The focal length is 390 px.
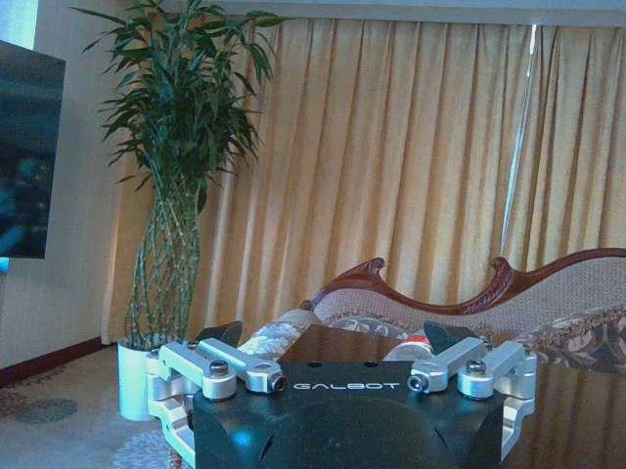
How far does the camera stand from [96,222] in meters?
2.460

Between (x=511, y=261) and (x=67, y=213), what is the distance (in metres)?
2.599

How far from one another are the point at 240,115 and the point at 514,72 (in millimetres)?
1636

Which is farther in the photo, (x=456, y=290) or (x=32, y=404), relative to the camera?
(x=456, y=290)

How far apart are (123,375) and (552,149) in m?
2.611

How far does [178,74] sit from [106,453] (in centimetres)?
164.9

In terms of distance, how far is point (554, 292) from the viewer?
5.552 ft

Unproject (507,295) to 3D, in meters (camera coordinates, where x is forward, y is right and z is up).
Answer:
(1.765, 0.886, -0.256)

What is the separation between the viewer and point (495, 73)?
227.5cm

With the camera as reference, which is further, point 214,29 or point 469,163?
point 469,163

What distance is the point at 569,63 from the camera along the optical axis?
223.2cm

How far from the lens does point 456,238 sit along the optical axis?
2305mm

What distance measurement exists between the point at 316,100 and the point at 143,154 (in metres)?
1.120

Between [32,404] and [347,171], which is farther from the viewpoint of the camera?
[347,171]

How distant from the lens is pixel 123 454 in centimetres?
155.0

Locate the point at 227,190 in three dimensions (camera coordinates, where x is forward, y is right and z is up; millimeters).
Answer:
(2535, -575, 329)

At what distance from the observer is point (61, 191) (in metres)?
2.166

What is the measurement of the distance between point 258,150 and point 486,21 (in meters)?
1.575

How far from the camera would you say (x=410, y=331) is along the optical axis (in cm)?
160.5

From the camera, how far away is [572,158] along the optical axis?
222.8 cm

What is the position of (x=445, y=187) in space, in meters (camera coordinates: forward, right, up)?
(2.315, 0.787, 0.319)
